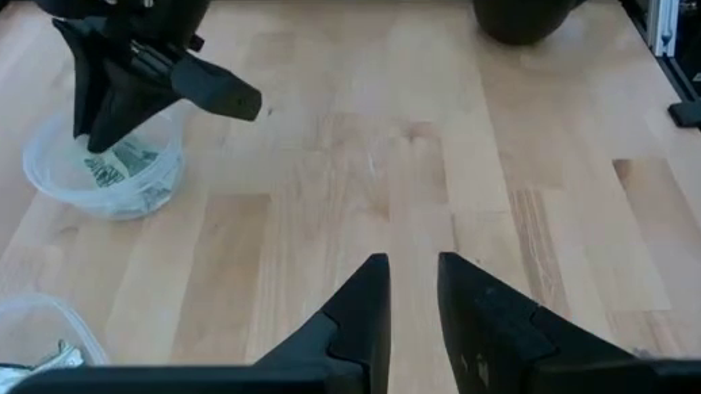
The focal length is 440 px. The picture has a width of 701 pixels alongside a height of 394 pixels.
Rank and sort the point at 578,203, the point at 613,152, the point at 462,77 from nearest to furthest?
the point at 578,203 → the point at 613,152 → the point at 462,77

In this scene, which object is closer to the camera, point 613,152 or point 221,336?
point 221,336

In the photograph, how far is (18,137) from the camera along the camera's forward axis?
15.45 inches

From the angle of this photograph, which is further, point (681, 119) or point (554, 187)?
point (681, 119)

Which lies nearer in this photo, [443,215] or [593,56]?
[443,215]

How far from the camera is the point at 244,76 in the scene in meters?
0.430

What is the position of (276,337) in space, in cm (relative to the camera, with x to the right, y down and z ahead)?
(-4.6, 8.9, 28.0)

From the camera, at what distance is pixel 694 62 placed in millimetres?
547

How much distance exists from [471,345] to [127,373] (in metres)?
0.062

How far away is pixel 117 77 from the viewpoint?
0.274 m

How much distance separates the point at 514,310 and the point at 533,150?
0.321 metres

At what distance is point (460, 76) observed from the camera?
0.420m

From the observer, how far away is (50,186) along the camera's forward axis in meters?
0.299

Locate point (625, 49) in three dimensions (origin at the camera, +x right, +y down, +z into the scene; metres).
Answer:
(0.287, -0.154, 0.437)

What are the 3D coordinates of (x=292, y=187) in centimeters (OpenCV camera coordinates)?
(-4.5, -0.8, 34.9)

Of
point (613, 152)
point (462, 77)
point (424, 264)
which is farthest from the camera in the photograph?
point (462, 77)

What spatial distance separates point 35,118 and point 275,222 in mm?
257

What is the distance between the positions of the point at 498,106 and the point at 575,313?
0.646 feet

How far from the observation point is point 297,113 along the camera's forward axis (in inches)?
15.65

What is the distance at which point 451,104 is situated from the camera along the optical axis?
0.397 metres

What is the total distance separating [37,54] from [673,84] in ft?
2.095

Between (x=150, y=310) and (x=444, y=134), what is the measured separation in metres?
0.262

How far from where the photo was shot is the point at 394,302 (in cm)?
29.0
